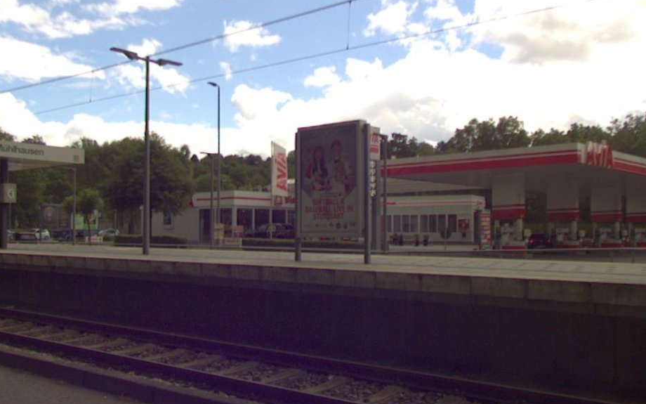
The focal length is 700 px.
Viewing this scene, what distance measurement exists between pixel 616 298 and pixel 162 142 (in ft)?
138

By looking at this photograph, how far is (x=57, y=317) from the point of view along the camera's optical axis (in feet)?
40.9

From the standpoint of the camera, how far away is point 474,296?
7633 mm

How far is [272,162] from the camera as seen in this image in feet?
154

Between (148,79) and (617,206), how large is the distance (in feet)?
162

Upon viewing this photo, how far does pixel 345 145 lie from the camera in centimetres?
1155

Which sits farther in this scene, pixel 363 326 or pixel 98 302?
pixel 98 302

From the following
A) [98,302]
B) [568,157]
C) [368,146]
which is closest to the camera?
[368,146]

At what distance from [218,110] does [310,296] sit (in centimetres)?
3238

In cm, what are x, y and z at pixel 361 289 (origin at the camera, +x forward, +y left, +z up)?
(849, -44, -101)

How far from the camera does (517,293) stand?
7.29 metres

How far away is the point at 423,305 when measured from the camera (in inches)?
342

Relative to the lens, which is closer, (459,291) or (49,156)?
(459,291)

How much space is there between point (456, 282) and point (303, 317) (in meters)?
2.75

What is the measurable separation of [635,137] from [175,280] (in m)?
82.7

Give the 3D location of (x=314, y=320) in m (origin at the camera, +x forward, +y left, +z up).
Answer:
(9.69, 0.13, -1.60)

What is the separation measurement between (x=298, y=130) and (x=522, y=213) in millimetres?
34176

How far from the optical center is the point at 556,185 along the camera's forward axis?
5189 centimetres

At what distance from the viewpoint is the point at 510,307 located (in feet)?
24.4

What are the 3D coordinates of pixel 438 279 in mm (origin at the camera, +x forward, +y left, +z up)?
(7812, -1242, -824)

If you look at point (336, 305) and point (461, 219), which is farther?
point (461, 219)

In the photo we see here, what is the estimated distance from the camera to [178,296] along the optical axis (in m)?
11.4

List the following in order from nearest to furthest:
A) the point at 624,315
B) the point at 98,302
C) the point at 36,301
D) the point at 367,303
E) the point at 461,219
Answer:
the point at 624,315 < the point at 367,303 < the point at 98,302 < the point at 36,301 < the point at 461,219
